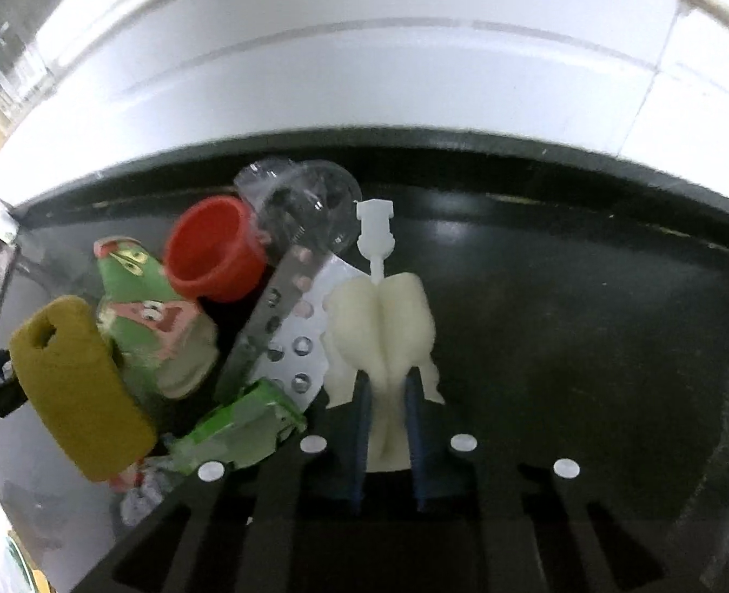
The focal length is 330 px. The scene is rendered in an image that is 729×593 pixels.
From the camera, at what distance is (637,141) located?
0.450ft

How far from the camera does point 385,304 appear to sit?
131mm

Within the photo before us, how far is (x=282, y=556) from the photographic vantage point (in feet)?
0.15

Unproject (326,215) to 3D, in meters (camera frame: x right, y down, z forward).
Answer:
(-0.021, -0.046, 0.183)

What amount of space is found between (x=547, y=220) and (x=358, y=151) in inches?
5.12

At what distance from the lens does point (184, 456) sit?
14.7 cm

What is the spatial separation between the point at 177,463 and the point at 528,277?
22.9 centimetres

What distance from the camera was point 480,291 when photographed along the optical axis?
18.1 centimetres

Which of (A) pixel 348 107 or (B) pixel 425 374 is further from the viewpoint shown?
(A) pixel 348 107

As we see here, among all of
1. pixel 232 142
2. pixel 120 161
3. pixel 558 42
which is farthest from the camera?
pixel 120 161

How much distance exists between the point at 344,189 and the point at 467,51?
0.10 meters

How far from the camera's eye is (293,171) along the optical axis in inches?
6.10

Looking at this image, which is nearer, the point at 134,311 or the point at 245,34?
the point at 245,34

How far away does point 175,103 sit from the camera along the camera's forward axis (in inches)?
7.39

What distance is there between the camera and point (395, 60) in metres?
0.14

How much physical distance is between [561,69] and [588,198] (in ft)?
0.30

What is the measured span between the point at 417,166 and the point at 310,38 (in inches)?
4.11

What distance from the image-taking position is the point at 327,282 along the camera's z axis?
0.647 feet

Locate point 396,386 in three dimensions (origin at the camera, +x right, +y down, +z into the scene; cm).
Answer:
(1.1, 3.2, 11.7)

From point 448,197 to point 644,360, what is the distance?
6.54 inches

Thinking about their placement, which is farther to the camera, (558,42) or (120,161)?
(120,161)

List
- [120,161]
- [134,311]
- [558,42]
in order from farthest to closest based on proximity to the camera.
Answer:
[120,161] > [134,311] > [558,42]

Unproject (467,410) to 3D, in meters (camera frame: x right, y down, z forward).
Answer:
(0.052, 0.059, 0.158)
